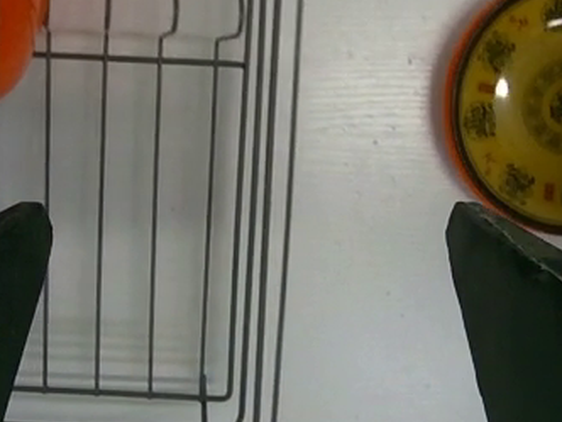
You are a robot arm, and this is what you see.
As for point (31,78) and point (493,239), the farther away is point (31,78).
In the comparison between point (498,290) and point (85,377), the closer to the camera is point (498,290).
Point (444,36) has a depth from the camera of 37.1 cm.
In camera coordinates, point (12,236) has a depth of 12.9 cm.
Point (154,229) is at a depth of 38.6 cm.
The Euclidean distance from point (493,239) to point (444,36) measures 27.7 cm.
